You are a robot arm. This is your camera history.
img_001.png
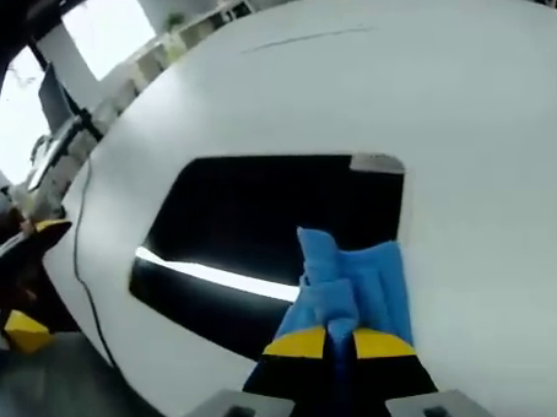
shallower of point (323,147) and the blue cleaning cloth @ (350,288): The blue cleaning cloth @ (350,288)
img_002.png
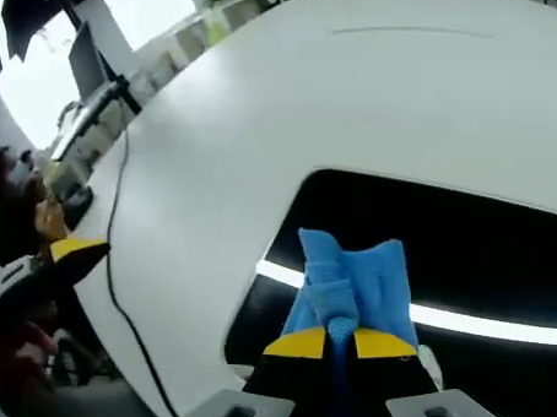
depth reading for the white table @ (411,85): 9in
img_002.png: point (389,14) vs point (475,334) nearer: Point (475,334)
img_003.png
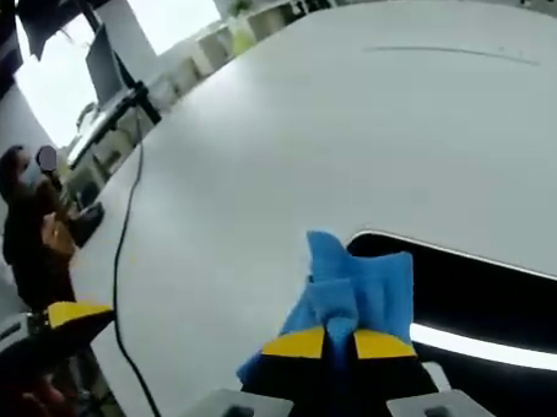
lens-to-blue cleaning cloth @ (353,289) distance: 4in
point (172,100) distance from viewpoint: 156in
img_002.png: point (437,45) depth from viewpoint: 10in
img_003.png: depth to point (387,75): 11in
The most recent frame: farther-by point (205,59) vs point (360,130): 134in
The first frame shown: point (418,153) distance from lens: 7in
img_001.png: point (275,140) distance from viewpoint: 10in
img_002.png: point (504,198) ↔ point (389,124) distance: 5in
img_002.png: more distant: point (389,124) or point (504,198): Point (389,124)
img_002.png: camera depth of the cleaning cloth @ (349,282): 4in
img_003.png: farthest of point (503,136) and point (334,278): Point (503,136)
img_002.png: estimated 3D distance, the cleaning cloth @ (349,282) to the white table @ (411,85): 9in
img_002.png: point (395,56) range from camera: 10in
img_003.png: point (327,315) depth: 4in
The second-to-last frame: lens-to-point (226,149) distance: 11in
